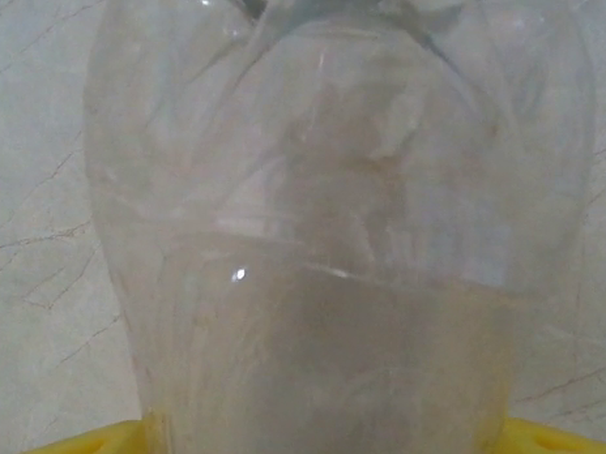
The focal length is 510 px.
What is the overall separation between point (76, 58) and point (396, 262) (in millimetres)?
82

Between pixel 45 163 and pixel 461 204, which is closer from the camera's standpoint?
pixel 461 204

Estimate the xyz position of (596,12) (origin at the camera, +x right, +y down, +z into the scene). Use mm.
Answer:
(49, -36, 86)

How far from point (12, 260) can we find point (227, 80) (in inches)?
2.96

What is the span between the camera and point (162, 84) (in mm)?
110

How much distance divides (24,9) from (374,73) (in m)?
0.08

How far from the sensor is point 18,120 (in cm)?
12.2

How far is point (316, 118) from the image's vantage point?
98mm

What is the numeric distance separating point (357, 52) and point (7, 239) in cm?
9.8

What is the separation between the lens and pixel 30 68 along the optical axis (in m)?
0.12

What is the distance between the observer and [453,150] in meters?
0.10

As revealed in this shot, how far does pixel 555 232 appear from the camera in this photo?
0.10 metres

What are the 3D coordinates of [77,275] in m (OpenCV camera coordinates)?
(-0.056, 0.012, 0.127)

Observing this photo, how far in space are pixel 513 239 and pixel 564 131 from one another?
21 millimetres

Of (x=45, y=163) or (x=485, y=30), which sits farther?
(x=45, y=163)

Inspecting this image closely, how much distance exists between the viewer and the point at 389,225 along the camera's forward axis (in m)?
0.10

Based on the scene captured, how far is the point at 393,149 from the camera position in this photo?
0.10m

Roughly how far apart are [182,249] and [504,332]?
0.223ft

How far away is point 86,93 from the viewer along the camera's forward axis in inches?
4.55

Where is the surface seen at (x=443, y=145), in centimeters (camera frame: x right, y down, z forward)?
(2.6, -1.5, 9.6)
